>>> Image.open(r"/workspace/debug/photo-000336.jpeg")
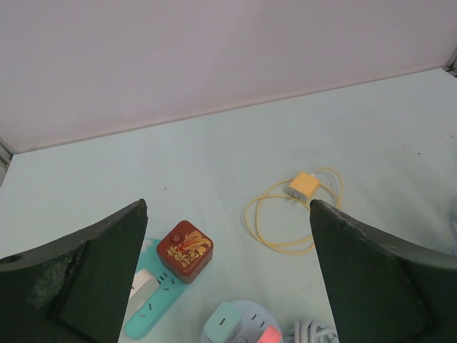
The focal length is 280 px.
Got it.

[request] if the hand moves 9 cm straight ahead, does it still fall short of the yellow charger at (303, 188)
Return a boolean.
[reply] True
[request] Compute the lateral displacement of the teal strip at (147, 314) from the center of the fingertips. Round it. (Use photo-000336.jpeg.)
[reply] Left 11 cm.
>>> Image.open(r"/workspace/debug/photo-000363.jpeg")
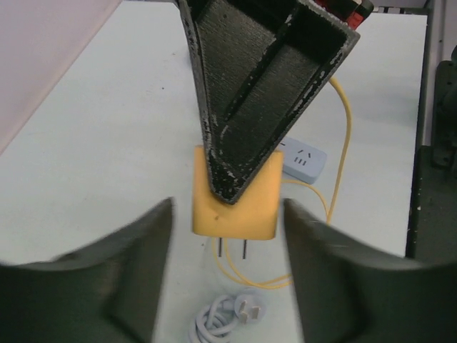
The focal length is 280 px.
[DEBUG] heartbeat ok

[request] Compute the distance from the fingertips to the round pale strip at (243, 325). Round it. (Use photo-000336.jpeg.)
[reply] Approximately 26 cm.
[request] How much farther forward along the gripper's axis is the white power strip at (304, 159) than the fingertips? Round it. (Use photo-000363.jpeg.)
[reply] Approximately 18 cm.
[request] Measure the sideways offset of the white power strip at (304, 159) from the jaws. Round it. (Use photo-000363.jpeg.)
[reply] Right 10 cm.
